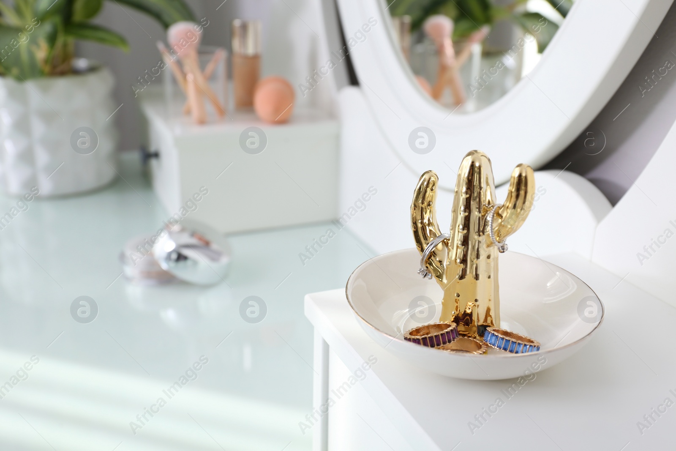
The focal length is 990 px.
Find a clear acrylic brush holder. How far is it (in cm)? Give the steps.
Location: (212, 80)
Edges: (170, 119), (227, 53)
Span in the image = √((227 − 170)² + (119 − 53)²) = 87 px
Actual span ≈ 7.7 cm
Distance from the camera = focal length × actual span ÷ span in the image = 990 × 7.7 ÷ 87 = 87.6 cm
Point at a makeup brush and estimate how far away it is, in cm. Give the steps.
Location: (191, 60)
Edges: (176, 22), (220, 116)
Span in the image = √((220 − 176)² + (116 − 22)²) = 104 px
Actual span ≈ 8.9 cm
Distance from the camera = focal length × actual span ÷ span in the image = 990 × 8.9 ÷ 104 = 84.7 cm
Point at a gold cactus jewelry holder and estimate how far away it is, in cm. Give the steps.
Location: (469, 239)
Edges: (458, 331), (480, 151)
Span in the image = √((480 − 458)² + (331 − 151)²) = 181 px
Actual span ≈ 9.8 cm
Distance from the camera = focal length × actual span ÷ span in the image = 990 × 9.8 ÷ 181 = 53.6 cm
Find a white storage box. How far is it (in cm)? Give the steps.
Location: (245, 168)
Edges: (153, 158), (336, 179)
Span in the image = √((336 − 153)² + (179 − 158)²) = 184 px
Actual span ≈ 16.0 cm
Distance from the camera = focal length × actual span ÷ span in the image = 990 × 16.0 ÷ 184 = 86.1 cm
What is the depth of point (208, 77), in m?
0.87
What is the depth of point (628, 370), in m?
0.53
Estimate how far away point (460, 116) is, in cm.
70.4
